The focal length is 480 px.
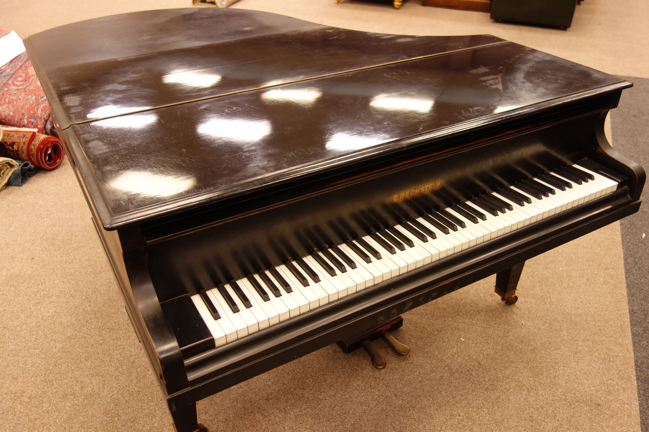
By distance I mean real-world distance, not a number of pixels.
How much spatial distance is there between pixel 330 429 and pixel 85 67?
1.93 metres

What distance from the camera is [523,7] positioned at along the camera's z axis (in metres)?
5.86

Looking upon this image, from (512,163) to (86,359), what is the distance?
2.06 meters

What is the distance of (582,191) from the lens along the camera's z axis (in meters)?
1.80

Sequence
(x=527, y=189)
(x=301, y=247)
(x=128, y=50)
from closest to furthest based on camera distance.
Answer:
(x=301, y=247) < (x=527, y=189) < (x=128, y=50)

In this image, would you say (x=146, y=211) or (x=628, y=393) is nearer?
(x=146, y=211)

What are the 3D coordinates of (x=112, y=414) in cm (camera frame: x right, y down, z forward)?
(-88, 83, 200)

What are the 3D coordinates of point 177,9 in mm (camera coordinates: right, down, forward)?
(-979, -1377, 3237)

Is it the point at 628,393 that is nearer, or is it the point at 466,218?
the point at 466,218

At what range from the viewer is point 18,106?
370 centimetres

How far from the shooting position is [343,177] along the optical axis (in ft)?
4.71

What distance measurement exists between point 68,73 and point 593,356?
272 centimetres

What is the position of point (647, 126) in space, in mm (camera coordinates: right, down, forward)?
(2729, -756, 4037)

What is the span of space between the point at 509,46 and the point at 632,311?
149 centimetres

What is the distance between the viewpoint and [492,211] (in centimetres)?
170

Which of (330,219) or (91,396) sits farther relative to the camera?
(91,396)

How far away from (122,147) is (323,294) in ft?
2.46

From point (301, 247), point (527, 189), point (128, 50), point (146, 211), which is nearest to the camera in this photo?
point (146, 211)

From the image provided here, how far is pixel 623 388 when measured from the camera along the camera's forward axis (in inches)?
81.6

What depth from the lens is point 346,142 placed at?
1.46 meters

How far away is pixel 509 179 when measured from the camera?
1.83m

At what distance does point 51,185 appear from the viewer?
354 cm

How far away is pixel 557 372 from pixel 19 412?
2.35 metres
